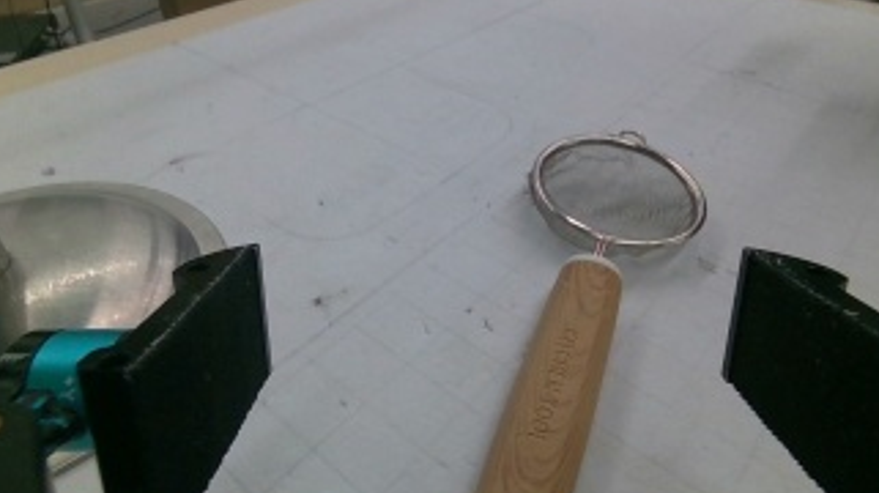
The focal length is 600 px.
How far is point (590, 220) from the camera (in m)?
0.25
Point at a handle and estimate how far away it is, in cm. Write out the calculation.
Pixel: (546, 425)
Opposite edges: (507, 411), (588, 436)
Span in the image = √((588 - 507)² + (436 - 411)²) = 85 px
True span ≈ 2.2 cm
Depth = focal length × true span / span in the image = 600 × 2.2 / 85 = 15.5 cm
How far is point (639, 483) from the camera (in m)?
0.16
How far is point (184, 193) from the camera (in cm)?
25.7
